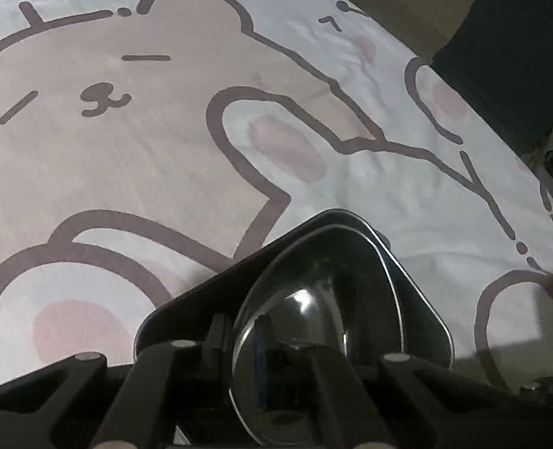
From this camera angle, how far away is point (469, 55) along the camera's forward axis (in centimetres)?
108.2

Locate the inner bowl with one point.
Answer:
[315, 312]

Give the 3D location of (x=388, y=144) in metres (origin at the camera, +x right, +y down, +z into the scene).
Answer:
(0.092, -0.064, 0.345)

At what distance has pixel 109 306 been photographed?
213mm

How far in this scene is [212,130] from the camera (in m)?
0.29

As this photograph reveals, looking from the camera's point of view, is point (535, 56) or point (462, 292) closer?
point (462, 292)

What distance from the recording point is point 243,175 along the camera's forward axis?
11.07 inches

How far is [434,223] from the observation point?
31.9 cm

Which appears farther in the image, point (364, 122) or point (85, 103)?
point (364, 122)

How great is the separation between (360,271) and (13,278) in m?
0.18

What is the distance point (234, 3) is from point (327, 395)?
0.39 metres

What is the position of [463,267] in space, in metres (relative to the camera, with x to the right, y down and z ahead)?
(0.141, 0.032, 0.309)

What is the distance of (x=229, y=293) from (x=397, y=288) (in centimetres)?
8.5

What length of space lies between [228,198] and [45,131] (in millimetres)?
127

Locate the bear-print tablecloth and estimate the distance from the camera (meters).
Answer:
(68, 122), 0.257 meters

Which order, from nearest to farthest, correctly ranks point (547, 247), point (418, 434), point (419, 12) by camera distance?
1. point (418, 434)
2. point (547, 247)
3. point (419, 12)

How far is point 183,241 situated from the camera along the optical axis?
0.24 metres

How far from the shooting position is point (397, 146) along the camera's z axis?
13.69 inches

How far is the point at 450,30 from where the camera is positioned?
2.11 m

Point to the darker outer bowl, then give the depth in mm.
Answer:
[420, 305], 212 mm
